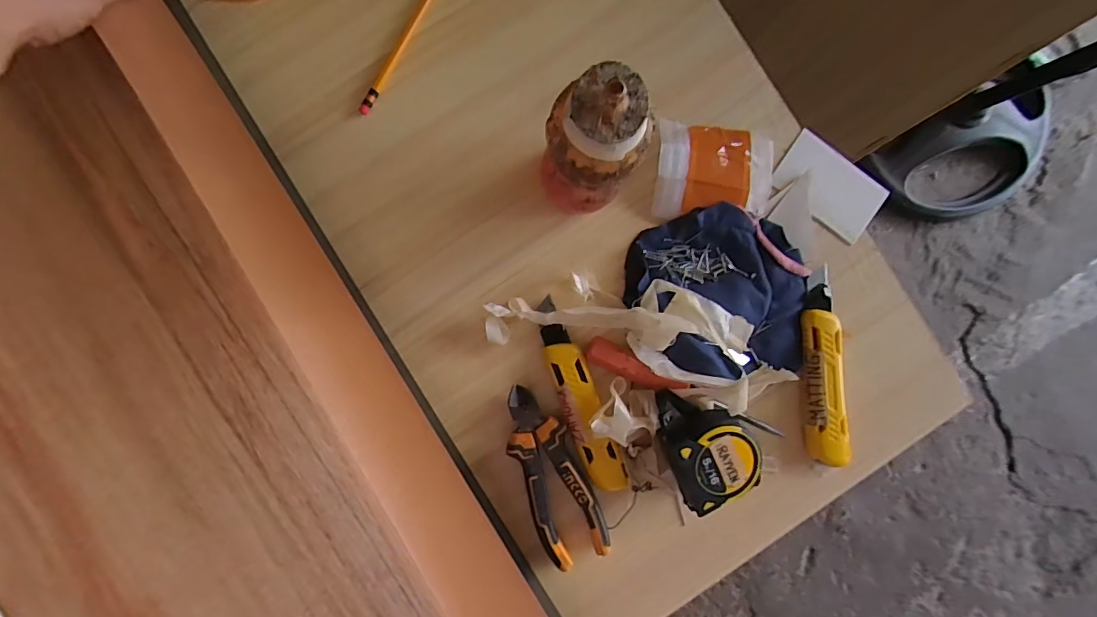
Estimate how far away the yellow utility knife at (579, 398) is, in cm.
40.4
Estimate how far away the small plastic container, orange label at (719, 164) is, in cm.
40.6
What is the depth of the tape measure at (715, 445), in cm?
39.6
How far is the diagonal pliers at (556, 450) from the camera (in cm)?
40.4
